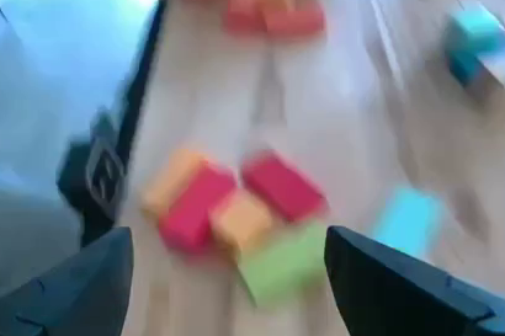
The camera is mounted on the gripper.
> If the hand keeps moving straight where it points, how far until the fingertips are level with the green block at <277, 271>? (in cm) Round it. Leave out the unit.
12
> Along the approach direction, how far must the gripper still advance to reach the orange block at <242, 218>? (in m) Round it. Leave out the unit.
0.14
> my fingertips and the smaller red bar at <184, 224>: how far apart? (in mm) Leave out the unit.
157
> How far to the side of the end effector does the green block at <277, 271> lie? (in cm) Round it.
4 right
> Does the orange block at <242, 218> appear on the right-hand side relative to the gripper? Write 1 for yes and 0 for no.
1
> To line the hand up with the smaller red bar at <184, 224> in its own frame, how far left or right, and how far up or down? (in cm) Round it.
2 left, then 7 down
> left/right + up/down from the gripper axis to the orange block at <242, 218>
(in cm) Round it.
2 right, then 6 down
